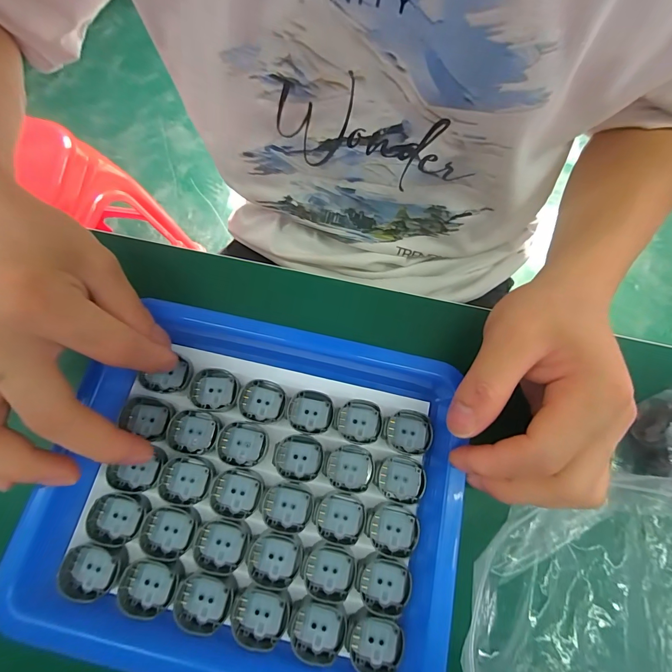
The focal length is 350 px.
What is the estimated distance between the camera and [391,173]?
10.34 inches

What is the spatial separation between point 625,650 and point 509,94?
292 millimetres

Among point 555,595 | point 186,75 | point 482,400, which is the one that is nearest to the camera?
point 482,400

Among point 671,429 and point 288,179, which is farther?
point 288,179

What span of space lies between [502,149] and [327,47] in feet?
0.374

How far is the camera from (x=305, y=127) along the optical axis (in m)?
0.243

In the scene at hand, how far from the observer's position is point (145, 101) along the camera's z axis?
1.232 m

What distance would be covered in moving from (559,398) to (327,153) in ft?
0.730

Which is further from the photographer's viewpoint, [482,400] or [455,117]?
[455,117]

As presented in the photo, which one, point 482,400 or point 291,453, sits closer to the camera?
point 482,400

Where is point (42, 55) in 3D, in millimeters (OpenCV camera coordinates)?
(-223, -213, 265)

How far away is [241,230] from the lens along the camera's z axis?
1.252ft

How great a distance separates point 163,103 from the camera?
3.969ft

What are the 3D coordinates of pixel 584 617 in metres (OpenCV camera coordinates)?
(0.132, 0.150, 0.185)

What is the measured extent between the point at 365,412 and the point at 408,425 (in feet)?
0.086

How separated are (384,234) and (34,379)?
0.884ft

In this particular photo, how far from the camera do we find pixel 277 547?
0.613 ft

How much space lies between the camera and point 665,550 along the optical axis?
19.7 centimetres

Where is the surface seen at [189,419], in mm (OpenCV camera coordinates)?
(-87, 49, 206)

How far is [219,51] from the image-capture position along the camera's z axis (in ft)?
0.699

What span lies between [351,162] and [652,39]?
17.0 cm

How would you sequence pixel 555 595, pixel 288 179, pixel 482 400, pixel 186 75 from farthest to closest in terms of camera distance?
pixel 288 179 > pixel 186 75 > pixel 555 595 > pixel 482 400

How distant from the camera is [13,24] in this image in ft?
0.768
